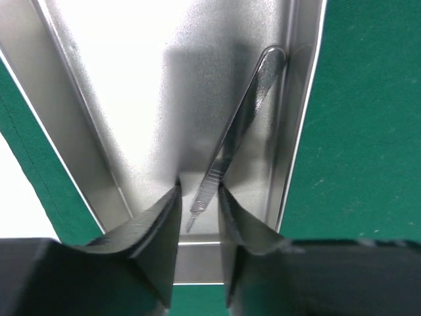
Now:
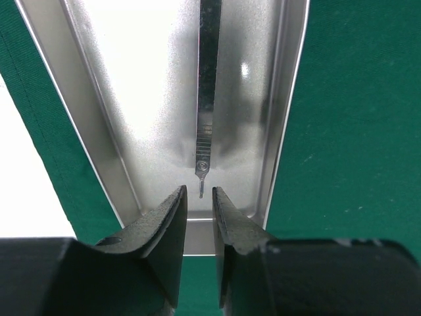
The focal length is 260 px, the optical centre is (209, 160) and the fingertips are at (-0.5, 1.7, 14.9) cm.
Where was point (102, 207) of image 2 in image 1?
[97, 231]
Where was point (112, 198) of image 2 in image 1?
[103, 224]
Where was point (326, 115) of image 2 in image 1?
[339, 137]
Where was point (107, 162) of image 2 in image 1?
[101, 191]
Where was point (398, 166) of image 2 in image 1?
[419, 188]
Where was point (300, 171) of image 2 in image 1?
[310, 195]
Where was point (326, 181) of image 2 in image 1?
[339, 204]
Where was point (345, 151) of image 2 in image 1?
[360, 174]
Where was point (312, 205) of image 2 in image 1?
[324, 228]
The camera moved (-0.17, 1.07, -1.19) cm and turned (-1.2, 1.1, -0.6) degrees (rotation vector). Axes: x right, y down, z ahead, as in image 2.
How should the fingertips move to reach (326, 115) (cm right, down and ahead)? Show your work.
Same point in image 1: (339, 137)
Lens distortion: small
With the camera's turn undone = (339, 137) rotated by (1.2, -1.1, 0.6) degrees = (333, 133)
Disparity in y = 133 − 115 = 18 px
Pixels from centre = 133 − 160 = -27 px
Depth = (focal length × move down − pixels from centre × move ahead) ÷ disparity = (260 × 1.07 − (-27) × (-1.19)) ÷ 18 = (278.2 − 32.13) ÷ 18 = 246.07 ÷ 18 = 13.7 cm
Right of the camera = (x − centre x) × depth ÷ focal length = (326 − 209) × 13.7 ÷ 260 = 6.2 cm
Down from the camera = (y − centre y) × depth ÷ focal length = (115 − 160) × 13.7 ÷ 260 = -2.4 cm
From the fingertips = (right, down, depth) − fingertips = (6.2, -2.4, 13.7) − (-0.5, 1.7, 14.9) = (6.7, -4.1, -1.2) cm
Between the fingers? no
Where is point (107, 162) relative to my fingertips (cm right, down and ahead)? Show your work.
Same point in image 1: (101, 191)
Lens distortion: small
With the camera's turn undone = (101, 191) rotated by (1.2, -1.1, 0.6) degrees = (95, 185)
Disparity in y = 185 − 162 = 23 px
Pixels from centre = 185 − 160 = 25 px
Depth = (focal length × move down − pixels from centre × move ahead) ÷ disparity = (260 × 1.07 − 25 × (-1.19)) ÷ 23 = (278.2 − (-29.75)) ÷ 23 = 307.95 ÷ 23 = 13.4 cm
Right of the camera = (x − centre x) × depth ÷ focal length = (107 − 209) × 13.4 ÷ 260 = -5.3 cm
Down from the camera = (y − centre y) × depth ÷ focal length = (162 − 160) × 13.4 ÷ 260 = 0.1 cm
From the fingertips = (right, down, depth) − fingertips = (-5.3, 0.1, 13.4) − (-0.5, 1.7, 14.9) = (-4.8, -1.6, -1.5) cm
Between the fingers? no
